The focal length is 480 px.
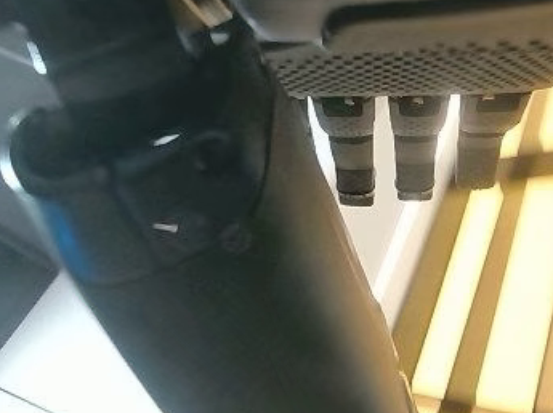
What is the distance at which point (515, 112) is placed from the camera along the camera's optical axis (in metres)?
0.12

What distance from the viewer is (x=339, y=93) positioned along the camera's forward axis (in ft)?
0.30

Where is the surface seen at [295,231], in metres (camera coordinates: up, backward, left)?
(-0.003, -0.062, -0.002)

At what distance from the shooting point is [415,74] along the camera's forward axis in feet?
0.26

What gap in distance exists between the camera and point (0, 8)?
0.180 ft

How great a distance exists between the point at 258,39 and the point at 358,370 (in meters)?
0.05

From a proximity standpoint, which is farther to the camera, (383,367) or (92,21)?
(383,367)

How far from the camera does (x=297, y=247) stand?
62mm

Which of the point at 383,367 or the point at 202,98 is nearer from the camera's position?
the point at 202,98

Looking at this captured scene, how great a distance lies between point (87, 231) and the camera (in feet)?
0.19

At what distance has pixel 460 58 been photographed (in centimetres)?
6.8

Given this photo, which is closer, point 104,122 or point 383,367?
point 104,122

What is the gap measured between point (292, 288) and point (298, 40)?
3.0cm

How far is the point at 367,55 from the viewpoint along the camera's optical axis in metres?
0.07

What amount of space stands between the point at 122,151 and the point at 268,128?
0.051 ft

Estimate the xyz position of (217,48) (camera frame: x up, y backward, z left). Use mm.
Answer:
(16, -56, 6)

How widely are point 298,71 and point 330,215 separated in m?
0.03

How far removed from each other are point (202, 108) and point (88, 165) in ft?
0.04

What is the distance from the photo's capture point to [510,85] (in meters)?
0.08

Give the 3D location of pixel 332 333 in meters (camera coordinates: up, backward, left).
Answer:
(-0.018, -0.068, -0.008)
